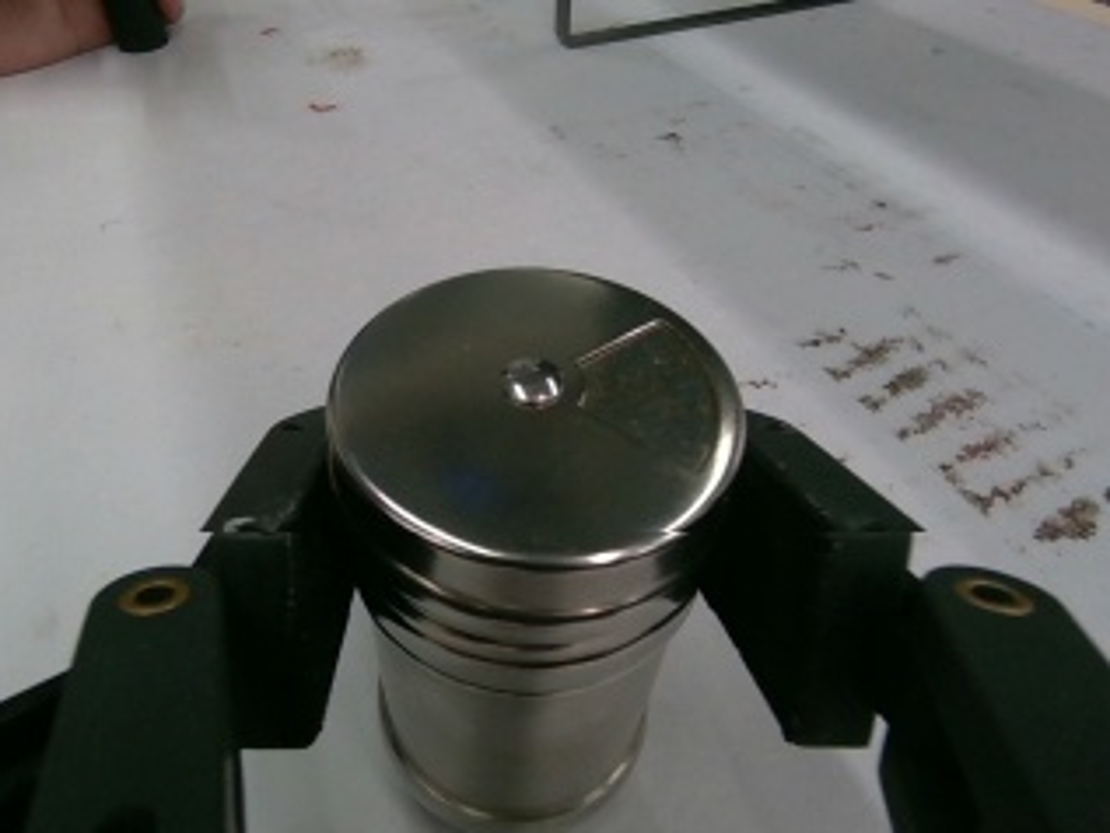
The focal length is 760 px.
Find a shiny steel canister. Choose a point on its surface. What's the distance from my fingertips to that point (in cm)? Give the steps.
Where the fingertips would meet: at (514, 462), depth ≈ 11.2 cm
Shiny steel canister: at (533, 411), depth ≈ 7.7 cm
Forward = object depth - fingertip depth = 7.7 - 11.2 = -3.5 cm
Right of the fingertips ≈ -0.1 cm
Down from the fingertips ≈ -0.7 cm
Straight-line distance = sqrt(forward^2 + right^2 + down^2) = sqrt((-3.5)^2 + (-0.1)^2 + (-0.7)^2) = 3.6 cm
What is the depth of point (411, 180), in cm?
26.3
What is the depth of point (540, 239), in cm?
23.4
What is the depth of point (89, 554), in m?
0.16
